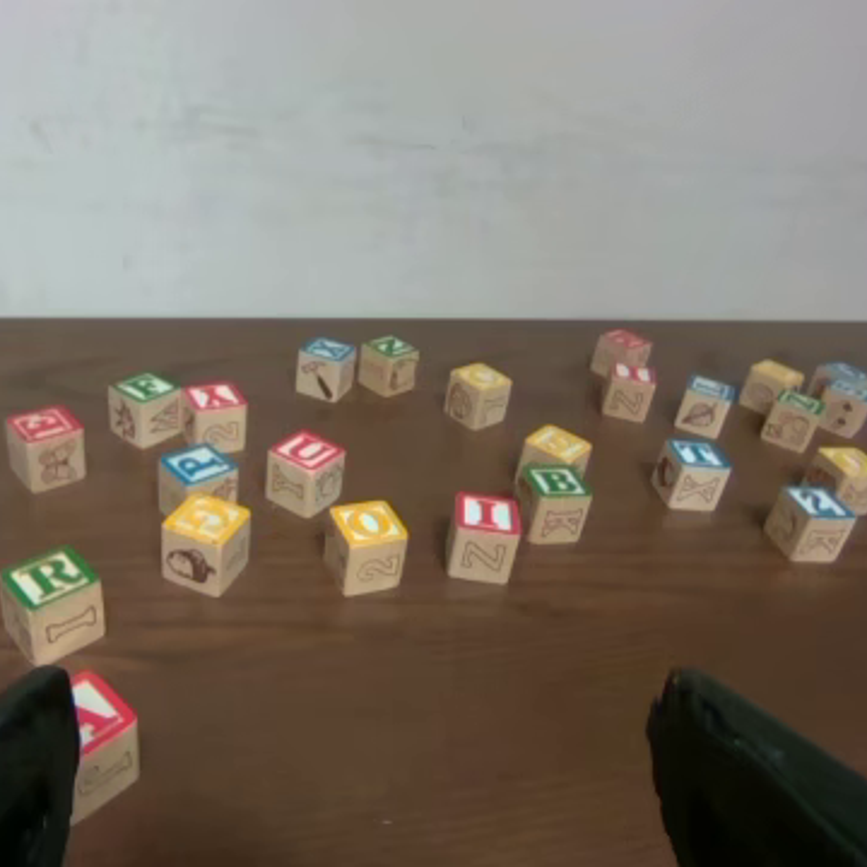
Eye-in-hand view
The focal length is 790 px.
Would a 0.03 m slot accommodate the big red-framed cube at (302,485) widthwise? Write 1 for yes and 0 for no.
0
